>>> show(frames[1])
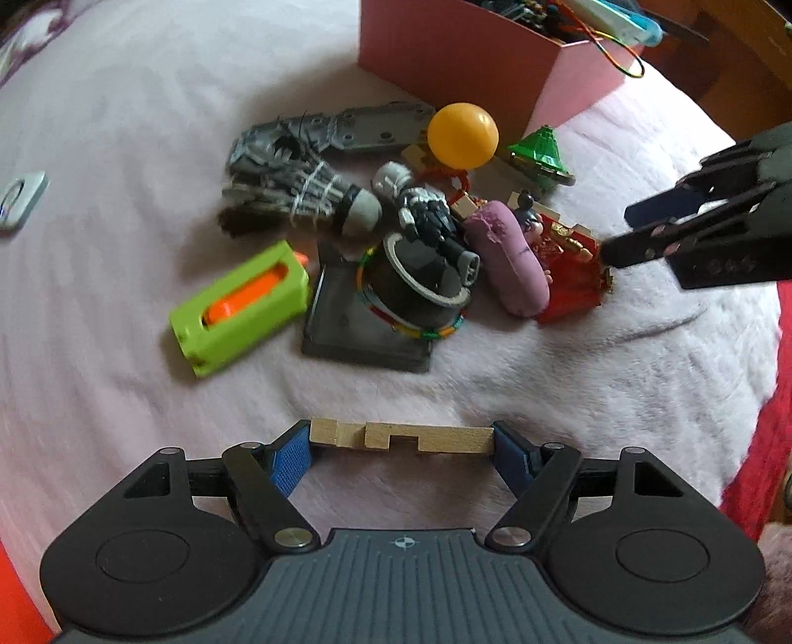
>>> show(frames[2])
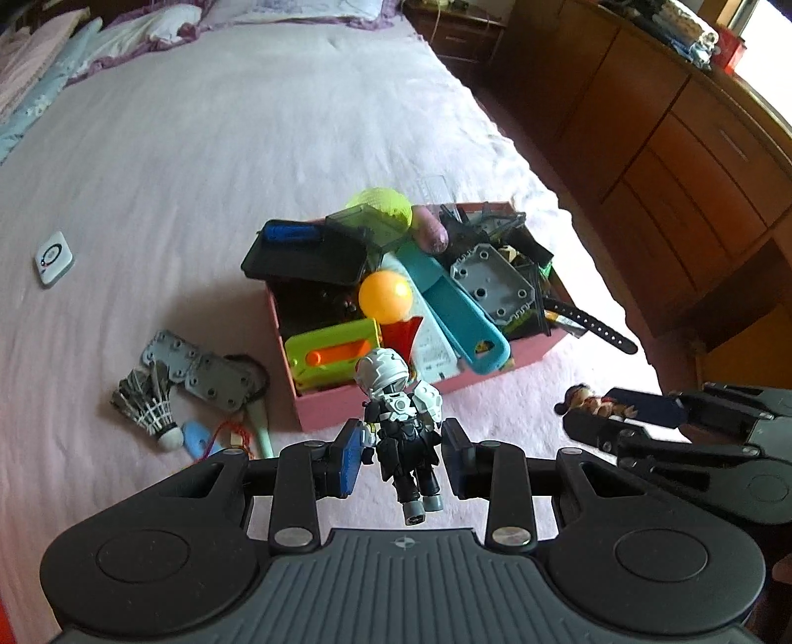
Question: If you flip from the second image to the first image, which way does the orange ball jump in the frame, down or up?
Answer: Up

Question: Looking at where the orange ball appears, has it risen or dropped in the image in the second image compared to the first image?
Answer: Dropped

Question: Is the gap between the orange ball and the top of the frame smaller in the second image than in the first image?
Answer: No

